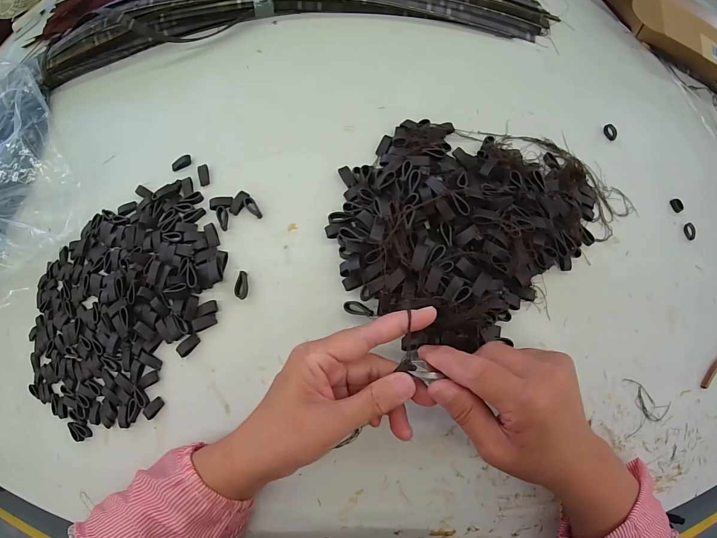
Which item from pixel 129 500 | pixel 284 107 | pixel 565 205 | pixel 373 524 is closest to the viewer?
pixel 129 500

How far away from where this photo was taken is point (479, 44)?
1.311 feet

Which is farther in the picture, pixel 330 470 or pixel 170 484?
pixel 330 470

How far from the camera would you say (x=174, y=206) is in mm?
325

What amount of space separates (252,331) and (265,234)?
0.288 ft

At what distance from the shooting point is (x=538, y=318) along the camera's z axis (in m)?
0.292

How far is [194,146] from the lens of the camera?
13.98 inches

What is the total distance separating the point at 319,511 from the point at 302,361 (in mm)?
142

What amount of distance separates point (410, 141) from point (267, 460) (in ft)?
0.947

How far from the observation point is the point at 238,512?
20.4 centimetres

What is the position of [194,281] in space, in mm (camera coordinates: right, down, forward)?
(-139, 9, 289)

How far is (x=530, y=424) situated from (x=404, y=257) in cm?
15.7

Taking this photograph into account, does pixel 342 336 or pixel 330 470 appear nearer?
pixel 342 336

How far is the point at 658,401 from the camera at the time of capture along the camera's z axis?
0.267 m

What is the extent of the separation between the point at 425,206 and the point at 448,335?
10.7 cm

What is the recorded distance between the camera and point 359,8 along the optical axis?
16.20 inches

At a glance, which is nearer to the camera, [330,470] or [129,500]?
[129,500]

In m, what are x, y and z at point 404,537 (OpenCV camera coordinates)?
(0.038, 0.216, 0.238)

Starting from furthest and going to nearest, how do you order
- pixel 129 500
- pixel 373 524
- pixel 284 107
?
1. pixel 284 107
2. pixel 373 524
3. pixel 129 500

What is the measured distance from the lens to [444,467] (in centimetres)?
25.8

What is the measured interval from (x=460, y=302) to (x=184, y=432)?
254mm

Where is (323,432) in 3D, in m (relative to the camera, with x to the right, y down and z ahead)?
(-0.020, 0.092, 0.194)

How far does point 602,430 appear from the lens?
260 millimetres
